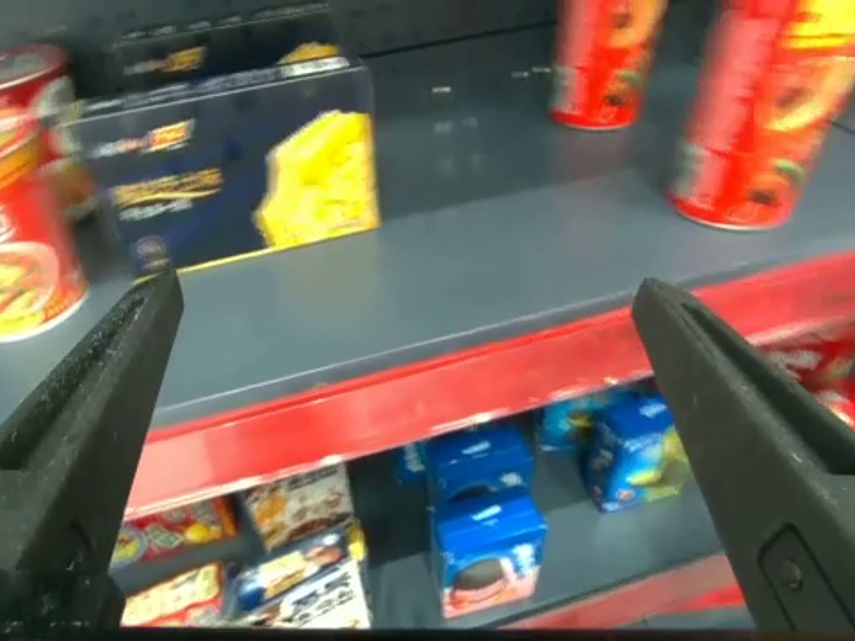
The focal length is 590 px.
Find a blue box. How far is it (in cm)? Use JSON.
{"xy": [490, 527], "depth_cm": 51.7}
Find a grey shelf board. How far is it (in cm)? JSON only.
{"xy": [533, 225], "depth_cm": 37.9}
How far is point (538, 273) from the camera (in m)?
0.340
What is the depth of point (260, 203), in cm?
35.2
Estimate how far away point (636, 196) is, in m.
0.397
